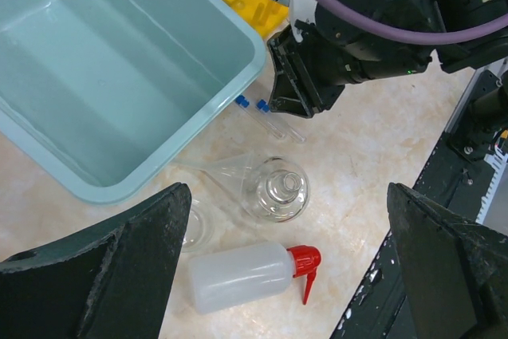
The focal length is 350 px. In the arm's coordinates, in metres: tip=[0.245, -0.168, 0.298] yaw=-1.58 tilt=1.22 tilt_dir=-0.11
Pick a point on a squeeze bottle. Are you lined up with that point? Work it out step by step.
Squeeze bottle: at (240, 275)
Spot straight below the gripper: (224, 240)
Gap right in the image ≈ 0.014 m
Gap up in the image ≈ -0.039 m
Image right, in the arm's axes = (cos(yaw), sin(yaw)) = (cos(-1.58), sin(-1.58)) = (-0.009, -1.000)
Image up, in the arm's axes = (-sin(yaw), cos(yaw)) = (1.000, -0.009)
Move = gap right * image right + gap up * image up = 0.014 * (-0.009, -1.000) + (-0.039) * (1.000, -0.009) = (-0.039, -0.014) m
New position = tip + move = (0.245, -0.168) + (-0.039, -0.014) = (0.206, -0.182) m
Distance to move = sqrt((-0.039)^2 + (-0.014)^2) = 0.041 m
Lined up (within 0.02 m)? 0.041 >= 0.02, so no
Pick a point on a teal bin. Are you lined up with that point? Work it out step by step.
Teal bin: at (101, 56)
Spot straight below the gripper: (224, 240)
Gap right in the image ≈ -0.167 m
Gap up in the image ≈ 0.214 m
Image right, in the arm's axes = (cos(yaw), sin(yaw)) = (cos(-1.58), sin(-1.58)) = (-0.009, -1.000)
Image up, in the arm's axes = (-sin(yaw), cos(yaw)) = (1.000, -0.009)
Move = gap right * image right + gap up * image up = -0.167 * (-0.009, -1.000) + 0.214 * (1.000, -0.009) = (0.216, 0.165) m
New position = tip + move = (0.245, -0.168) + (0.216, 0.165) = (0.461, -0.003) m
Distance to move = sqrt(0.216^2 + 0.165^2) = 0.272 m
Lined up (within 0.02 m)? 0.272 >= 0.02, so no
